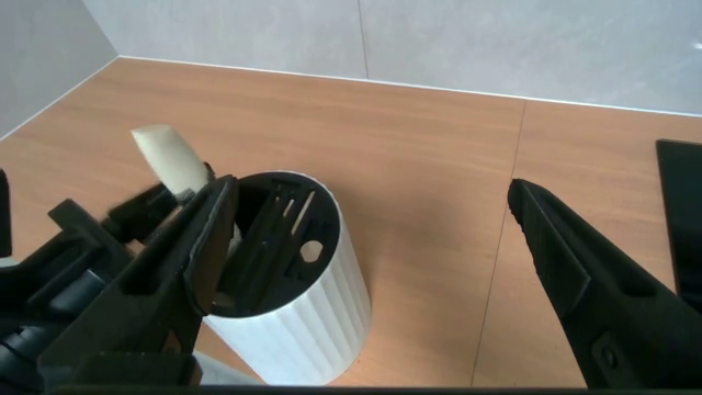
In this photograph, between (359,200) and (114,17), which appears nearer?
(359,200)

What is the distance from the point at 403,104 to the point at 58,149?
2.577 ft

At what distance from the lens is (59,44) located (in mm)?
885

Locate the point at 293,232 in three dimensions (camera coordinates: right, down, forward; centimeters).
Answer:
(-4.7, 3.1, 31.2)

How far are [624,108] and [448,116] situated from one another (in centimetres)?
26.4

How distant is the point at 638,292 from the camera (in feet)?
0.262

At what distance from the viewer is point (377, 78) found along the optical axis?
69.6 cm

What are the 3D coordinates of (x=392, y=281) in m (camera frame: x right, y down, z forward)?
(0.056, 0.107, 0.447)

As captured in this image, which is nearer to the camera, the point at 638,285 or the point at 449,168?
the point at 638,285

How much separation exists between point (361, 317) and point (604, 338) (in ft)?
1.042

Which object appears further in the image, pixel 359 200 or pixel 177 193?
pixel 359 200

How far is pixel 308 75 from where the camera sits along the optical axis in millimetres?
764

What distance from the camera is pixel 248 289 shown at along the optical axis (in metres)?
0.276

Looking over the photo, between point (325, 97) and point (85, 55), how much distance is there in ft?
2.263

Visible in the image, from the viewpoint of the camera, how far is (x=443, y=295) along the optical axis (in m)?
0.423

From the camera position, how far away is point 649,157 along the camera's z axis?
49.4cm

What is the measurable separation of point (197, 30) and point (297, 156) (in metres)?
0.420

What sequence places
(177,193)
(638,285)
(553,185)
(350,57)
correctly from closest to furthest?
(638,285), (177,193), (553,185), (350,57)

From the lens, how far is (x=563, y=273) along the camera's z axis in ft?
0.312

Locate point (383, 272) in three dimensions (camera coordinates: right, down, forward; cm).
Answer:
(4.6, 9.8, 45.7)

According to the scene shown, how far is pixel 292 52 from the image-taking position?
0.734 meters

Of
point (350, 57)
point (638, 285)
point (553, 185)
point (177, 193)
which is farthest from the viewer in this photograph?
point (350, 57)

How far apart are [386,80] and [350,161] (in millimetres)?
199
